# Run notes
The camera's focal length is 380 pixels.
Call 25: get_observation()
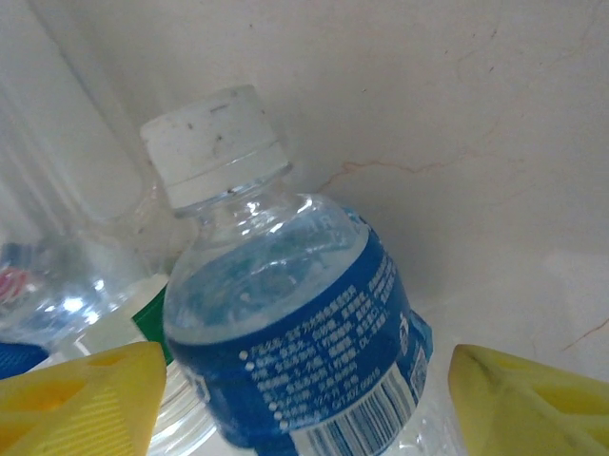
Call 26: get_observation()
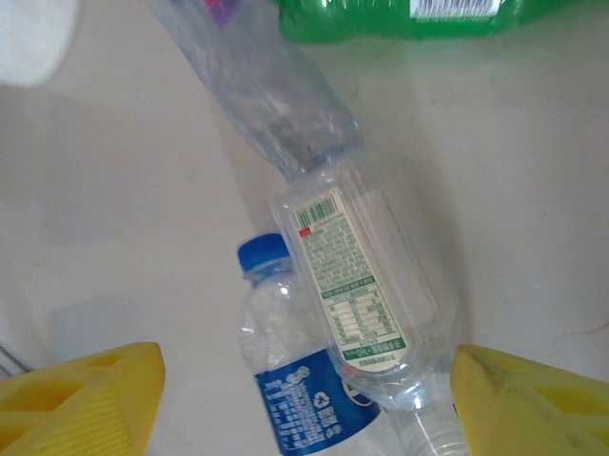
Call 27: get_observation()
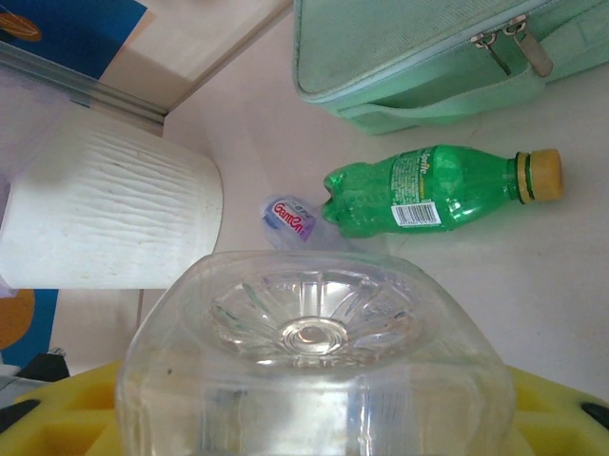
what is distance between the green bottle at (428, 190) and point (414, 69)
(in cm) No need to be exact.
approx 8 centimetres
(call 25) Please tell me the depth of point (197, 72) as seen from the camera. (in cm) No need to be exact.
12 centimetres.
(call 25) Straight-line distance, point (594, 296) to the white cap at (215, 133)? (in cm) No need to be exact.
13 centimetres
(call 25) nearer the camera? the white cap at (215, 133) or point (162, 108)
That's the white cap at (215, 133).
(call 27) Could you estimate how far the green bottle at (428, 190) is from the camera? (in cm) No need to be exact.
About 24 centimetres from the camera.
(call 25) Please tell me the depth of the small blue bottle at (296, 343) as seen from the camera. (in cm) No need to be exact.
The small blue bottle at (296, 343) sits about 7 centimetres away.
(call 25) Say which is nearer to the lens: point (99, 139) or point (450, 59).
The closer one is point (450, 59).
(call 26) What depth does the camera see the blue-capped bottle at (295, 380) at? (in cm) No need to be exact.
It's 18 centimetres away.
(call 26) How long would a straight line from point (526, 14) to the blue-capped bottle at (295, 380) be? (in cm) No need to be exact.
Somewhere around 18 centimetres.
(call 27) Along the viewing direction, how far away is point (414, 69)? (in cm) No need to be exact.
Roughly 24 centimetres from the viewpoint.
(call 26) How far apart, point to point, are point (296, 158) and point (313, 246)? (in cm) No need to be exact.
About 4 centimetres apart.
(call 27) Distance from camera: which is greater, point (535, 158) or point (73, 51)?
Point (73, 51) is farther.
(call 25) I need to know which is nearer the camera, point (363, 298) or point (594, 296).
Point (363, 298) is the nearer one.
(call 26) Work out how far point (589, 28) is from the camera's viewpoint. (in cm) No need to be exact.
Its depth is about 15 centimetres.
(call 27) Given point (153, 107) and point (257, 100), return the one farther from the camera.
I'd go with point (153, 107).
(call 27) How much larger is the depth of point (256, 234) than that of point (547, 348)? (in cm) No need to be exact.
24 centimetres farther.
